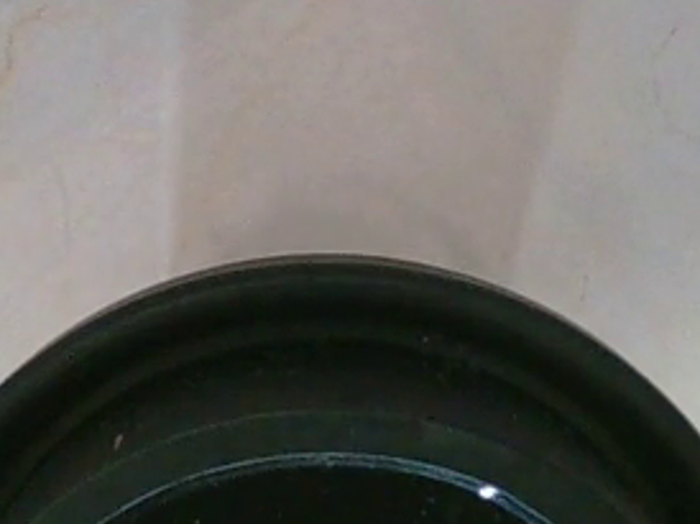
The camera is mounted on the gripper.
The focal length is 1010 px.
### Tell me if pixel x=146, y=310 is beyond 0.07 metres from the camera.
yes

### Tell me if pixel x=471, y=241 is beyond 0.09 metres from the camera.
yes

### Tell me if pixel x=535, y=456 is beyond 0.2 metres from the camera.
no

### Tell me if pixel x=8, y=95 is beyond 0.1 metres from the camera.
yes

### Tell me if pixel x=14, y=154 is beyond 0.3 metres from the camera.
no

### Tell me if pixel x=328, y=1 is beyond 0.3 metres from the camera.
no

